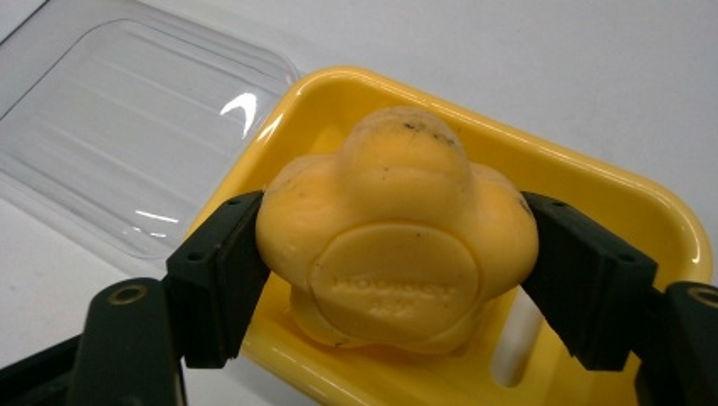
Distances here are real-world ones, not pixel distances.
Tell me the distance between the spot at (676,376) and the spot at (700,203). Answer in a sentence.
Measured point to point, the spot at (676,376) and the spot at (700,203) are 11.6cm apart.
Estimate how far the spot at (520,75) lies from the spot at (495,310) in the physical scene. Answer in a sentence.
The direct distance between the spot at (495,310) and the spot at (520,75) works out to 10.5cm.
What margin of depth does the spot at (700,203) have over the spot at (334,384)? Answer in a sentence.
The range offset of the spot at (700,203) beyond the spot at (334,384) is 5.0cm.
